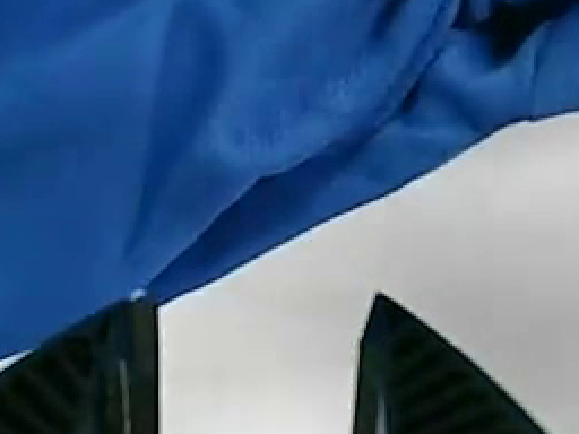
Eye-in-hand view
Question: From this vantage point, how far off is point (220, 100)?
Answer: 5.7 in.

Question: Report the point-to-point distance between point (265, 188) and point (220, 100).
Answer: Approximately 0.8 in.

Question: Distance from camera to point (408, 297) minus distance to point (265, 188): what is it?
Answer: Approximately 1.2 in.

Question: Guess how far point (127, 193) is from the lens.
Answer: Around 6.1 in.

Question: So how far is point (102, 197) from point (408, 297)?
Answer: Looks like 2.6 in.

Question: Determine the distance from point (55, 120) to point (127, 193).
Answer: Somewhere around 0.6 in.

